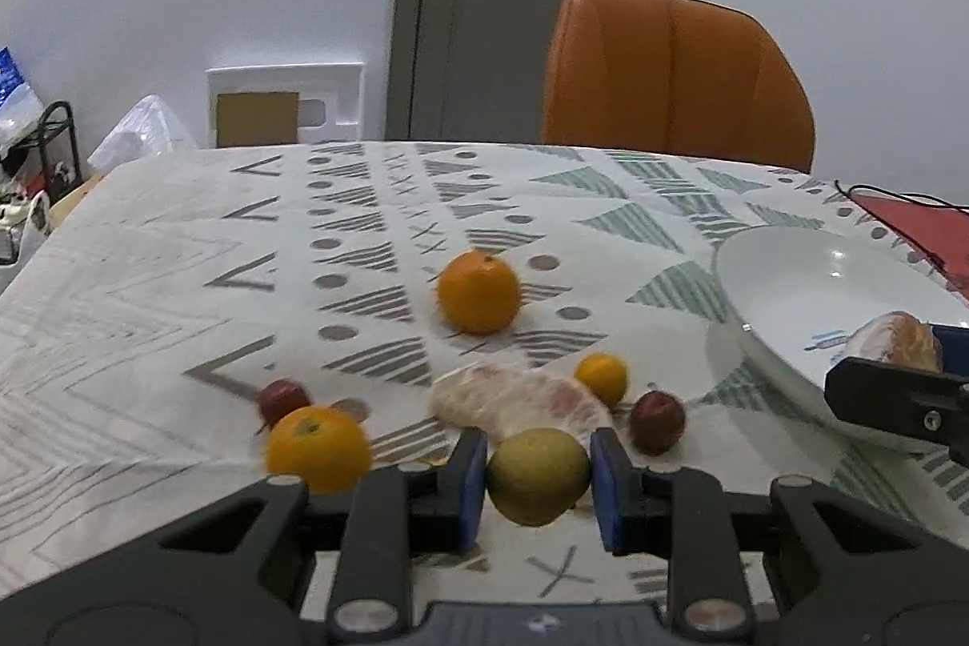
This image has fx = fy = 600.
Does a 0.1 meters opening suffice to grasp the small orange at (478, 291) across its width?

Yes.

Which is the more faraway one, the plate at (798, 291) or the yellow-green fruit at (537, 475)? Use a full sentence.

Between the plate at (798, 291) and the yellow-green fruit at (537, 475), the more distant from the lens is the plate.

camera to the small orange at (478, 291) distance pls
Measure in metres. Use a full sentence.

Judging by eye, the small orange at (478, 291) is 0.288 meters from the camera.

